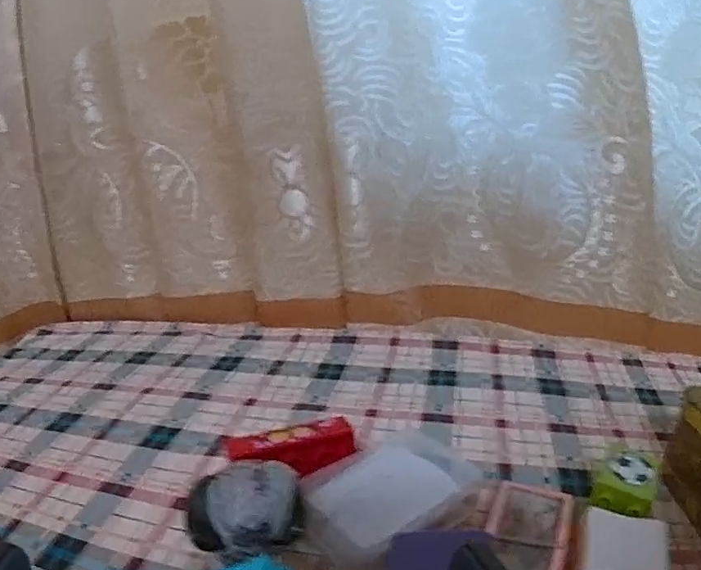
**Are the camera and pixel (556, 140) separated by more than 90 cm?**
No

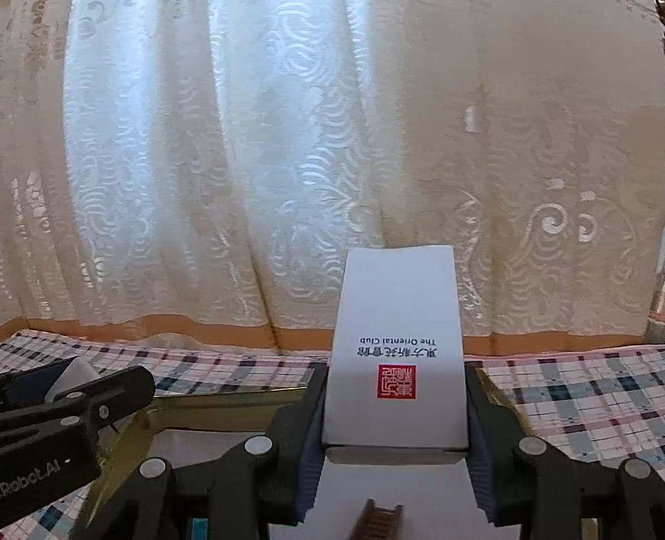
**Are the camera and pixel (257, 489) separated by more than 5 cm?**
Yes

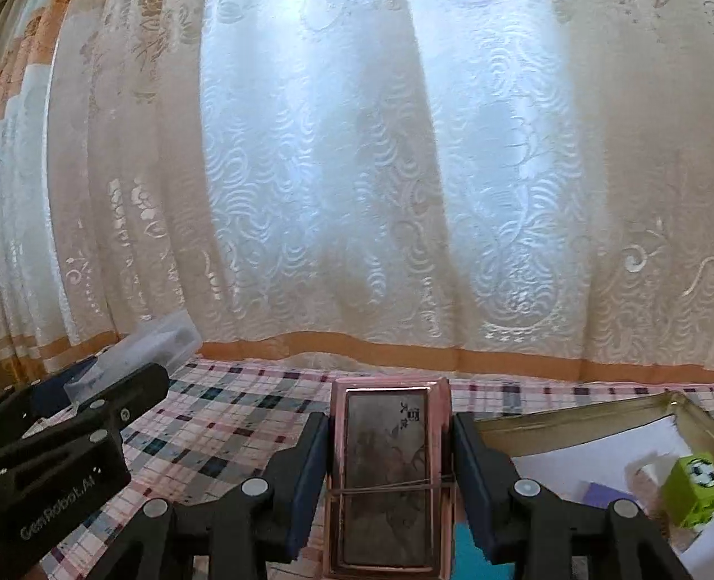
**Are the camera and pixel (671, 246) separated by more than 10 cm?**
Yes

